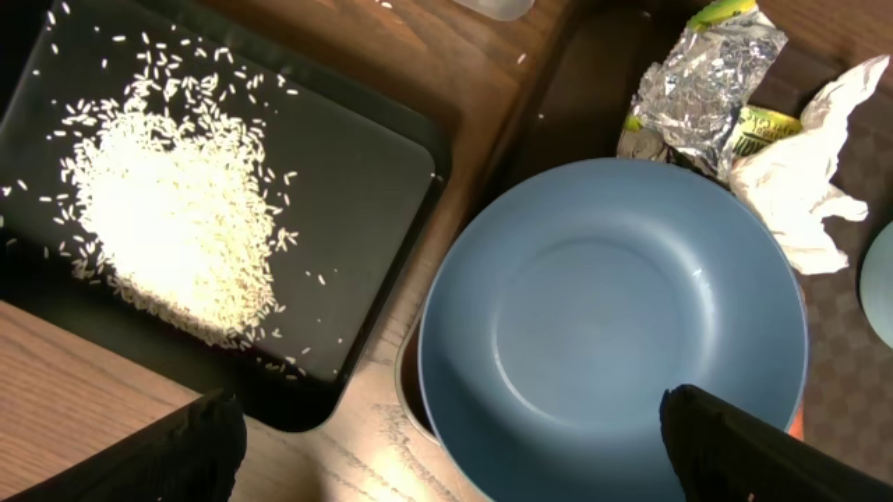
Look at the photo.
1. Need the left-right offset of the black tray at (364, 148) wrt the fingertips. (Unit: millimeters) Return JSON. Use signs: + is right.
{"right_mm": -51}
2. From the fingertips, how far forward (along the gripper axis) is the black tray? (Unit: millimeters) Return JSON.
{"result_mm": 200}
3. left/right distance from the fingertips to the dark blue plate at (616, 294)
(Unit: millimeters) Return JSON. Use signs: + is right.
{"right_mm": 102}
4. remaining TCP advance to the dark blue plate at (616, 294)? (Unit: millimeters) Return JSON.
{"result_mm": 167}
